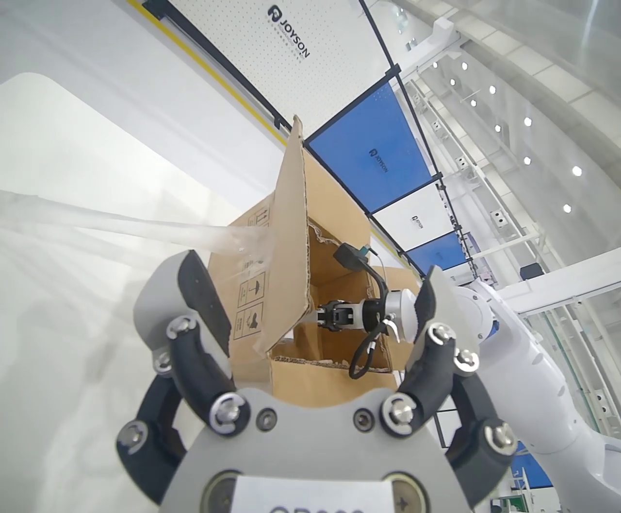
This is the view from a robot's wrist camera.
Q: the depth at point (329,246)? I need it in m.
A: Roughly 0.45 meters.
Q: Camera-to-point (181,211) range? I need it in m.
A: Roughly 0.39 meters.
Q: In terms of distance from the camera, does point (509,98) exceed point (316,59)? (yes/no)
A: Yes.
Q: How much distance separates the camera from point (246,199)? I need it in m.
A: Roughly 1.48 meters.
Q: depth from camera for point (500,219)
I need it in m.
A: Roughly 5.44 meters.
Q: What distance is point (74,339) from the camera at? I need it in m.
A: Roughly 0.23 meters.
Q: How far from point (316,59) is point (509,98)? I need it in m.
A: Roughly 5.96 meters.
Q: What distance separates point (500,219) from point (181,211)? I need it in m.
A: Roughly 6.93 meters.
